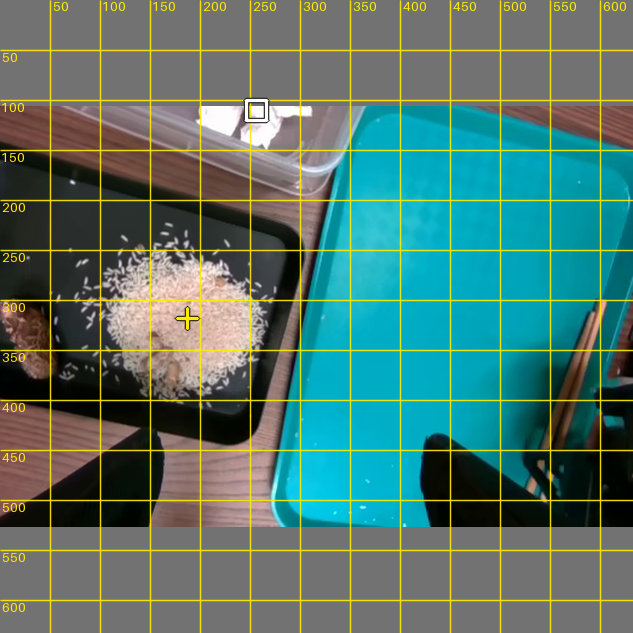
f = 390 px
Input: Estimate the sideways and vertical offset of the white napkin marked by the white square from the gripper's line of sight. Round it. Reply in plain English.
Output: The offset is 3 cm to the left and 8 cm up.
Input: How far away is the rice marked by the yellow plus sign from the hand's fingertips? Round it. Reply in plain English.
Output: Around 26 cm, I'd say.
